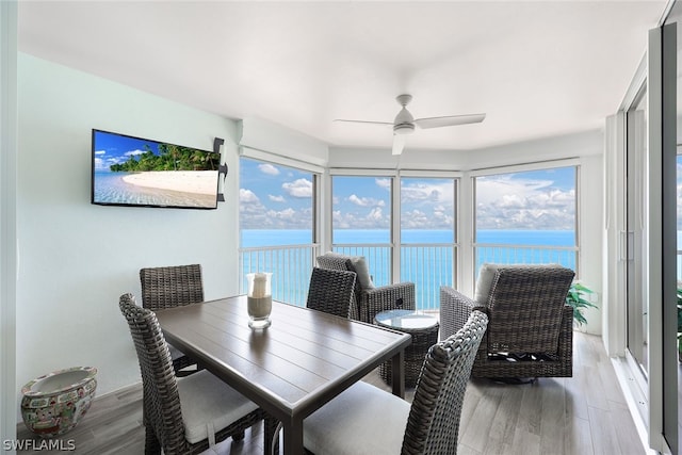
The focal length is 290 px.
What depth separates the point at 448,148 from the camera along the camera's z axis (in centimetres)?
438

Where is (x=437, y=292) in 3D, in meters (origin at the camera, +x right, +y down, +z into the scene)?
(1.56, 1.05, 4.67)

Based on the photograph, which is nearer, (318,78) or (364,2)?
(364,2)

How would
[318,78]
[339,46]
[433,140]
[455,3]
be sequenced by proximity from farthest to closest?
[433,140] → [318,78] → [339,46] → [455,3]

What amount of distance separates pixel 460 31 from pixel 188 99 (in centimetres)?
230

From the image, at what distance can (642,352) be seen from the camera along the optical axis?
96.7 inches

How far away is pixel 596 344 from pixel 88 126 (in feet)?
17.2

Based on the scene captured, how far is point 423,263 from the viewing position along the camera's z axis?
473cm

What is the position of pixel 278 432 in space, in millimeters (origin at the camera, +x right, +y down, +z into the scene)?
(-301, 988, 1393)

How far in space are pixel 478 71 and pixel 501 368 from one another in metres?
2.29

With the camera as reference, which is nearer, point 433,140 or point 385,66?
point 385,66

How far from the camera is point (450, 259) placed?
4.73 meters

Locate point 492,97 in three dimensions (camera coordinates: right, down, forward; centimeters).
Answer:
(135, -116, 256)

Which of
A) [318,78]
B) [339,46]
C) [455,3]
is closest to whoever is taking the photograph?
[455,3]

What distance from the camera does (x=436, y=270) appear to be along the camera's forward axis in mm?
4754

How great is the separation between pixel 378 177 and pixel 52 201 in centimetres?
370

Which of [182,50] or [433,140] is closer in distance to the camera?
[182,50]

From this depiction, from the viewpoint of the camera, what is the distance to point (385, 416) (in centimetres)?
121

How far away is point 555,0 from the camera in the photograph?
146cm

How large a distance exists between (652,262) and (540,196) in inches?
114

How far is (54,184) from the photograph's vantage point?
6.70 feet

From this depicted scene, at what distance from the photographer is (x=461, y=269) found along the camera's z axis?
462 centimetres

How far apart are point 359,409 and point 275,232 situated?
2.87 m
